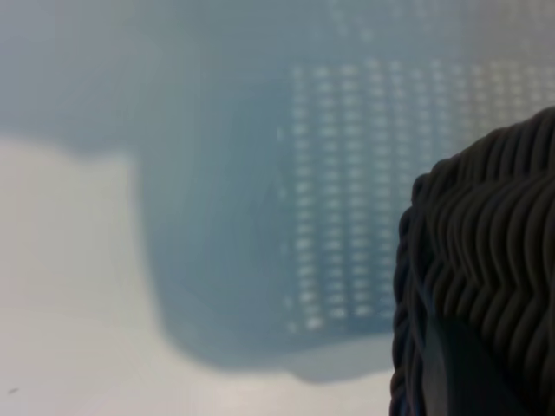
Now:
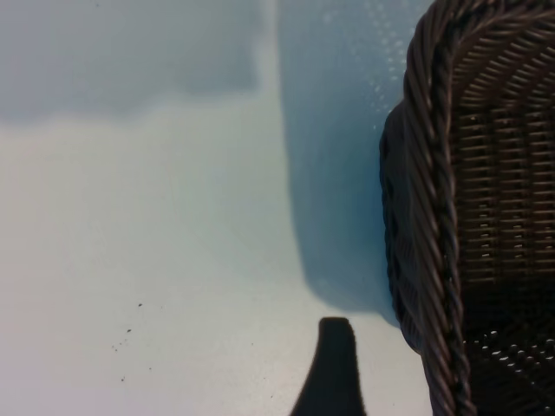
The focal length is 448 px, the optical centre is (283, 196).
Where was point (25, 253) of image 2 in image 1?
out of view
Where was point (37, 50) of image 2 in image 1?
out of view
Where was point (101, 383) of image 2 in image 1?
out of view
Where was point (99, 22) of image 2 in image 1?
out of view
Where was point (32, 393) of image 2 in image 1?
out of view
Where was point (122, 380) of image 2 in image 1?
out of view
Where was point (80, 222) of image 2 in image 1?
out of view
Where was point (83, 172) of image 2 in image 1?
out of view
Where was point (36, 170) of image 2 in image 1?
out of view
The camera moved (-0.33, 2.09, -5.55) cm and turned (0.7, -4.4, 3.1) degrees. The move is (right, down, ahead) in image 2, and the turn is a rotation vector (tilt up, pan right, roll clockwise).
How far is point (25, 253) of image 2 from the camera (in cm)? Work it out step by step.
Same point in image 1: out of view, so can't triangulate
Depth by eye ≈ 29.3 cm
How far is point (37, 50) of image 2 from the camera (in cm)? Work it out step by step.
Same point in image 1: out of view, so can't triangulate
Depth by eye ≈ 29.0 cm
